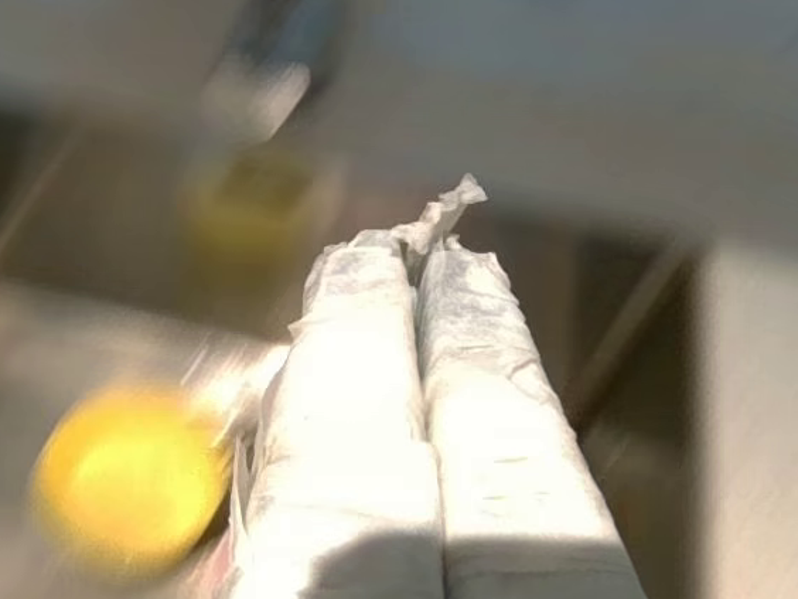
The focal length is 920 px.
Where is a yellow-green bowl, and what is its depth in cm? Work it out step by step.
Pixel: (132, 479)
Edge pixels: (51, 434), (214, 516)
Apparent span = √((214 - 51)² + (516 - 434)²) = 182 px
Real span ≈ 12.0 cm
Depth = focal length × real span / apparent span = 920 × 12.0 / 182 = 60.7 cm
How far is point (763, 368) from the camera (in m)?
0.43
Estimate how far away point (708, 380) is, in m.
0.43
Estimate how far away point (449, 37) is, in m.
0.50
